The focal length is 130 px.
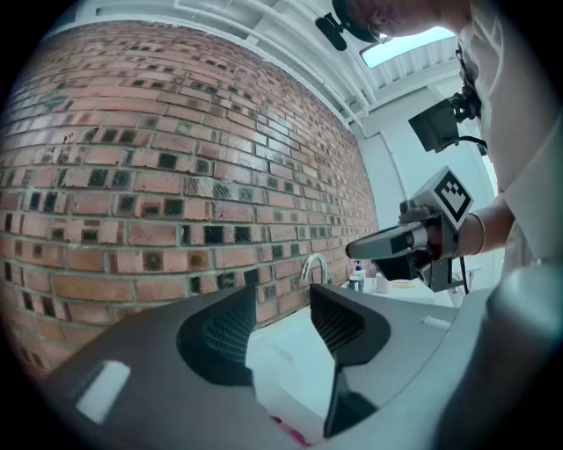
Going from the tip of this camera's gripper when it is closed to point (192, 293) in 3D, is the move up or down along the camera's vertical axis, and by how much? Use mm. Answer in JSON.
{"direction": "down", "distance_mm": 114}

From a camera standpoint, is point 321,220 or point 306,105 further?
point 306,105

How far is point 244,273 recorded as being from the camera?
34.7 cm

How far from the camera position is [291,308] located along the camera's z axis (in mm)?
424

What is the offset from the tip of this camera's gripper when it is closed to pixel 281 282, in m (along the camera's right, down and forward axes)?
(-0.013, 0.146, 0.307)

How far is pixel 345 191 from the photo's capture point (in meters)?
0.868

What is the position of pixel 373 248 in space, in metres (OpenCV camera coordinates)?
(0.115, 0.033, 0.148)

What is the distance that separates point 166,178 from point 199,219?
0.131 metres

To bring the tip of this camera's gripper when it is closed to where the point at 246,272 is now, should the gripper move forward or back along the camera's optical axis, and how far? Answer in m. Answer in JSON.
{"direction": "forward", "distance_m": 0.240}

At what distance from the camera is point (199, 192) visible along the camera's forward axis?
0.301 metres

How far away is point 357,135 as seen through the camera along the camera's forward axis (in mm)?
1526

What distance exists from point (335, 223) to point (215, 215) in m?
0.600

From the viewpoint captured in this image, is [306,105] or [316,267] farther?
[306,105]

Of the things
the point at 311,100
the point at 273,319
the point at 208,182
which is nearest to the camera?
the point at 208,182

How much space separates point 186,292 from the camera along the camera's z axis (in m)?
0.246

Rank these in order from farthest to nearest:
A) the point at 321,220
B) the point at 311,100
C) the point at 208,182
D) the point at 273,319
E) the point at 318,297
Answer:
the point at 311,100 → the point at 321,220 → the point at 273,319 → the point at 208,182 → the point at 318,297

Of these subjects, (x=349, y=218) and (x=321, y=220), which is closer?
(x=321, y=220)

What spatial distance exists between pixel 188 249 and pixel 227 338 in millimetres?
276

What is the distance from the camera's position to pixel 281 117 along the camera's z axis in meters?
0.568

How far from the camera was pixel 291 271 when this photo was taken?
17.80 inches

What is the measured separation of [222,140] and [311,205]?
0.435 metres

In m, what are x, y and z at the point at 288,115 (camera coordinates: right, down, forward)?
(0.030, -0.588, 0.611)

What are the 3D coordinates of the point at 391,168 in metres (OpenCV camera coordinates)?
(1.276, -0.643, 1.244)

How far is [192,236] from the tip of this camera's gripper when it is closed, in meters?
0.279

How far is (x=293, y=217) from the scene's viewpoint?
1.640 ft

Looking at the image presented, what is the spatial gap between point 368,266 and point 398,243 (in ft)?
3.457

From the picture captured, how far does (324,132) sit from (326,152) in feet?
0.730
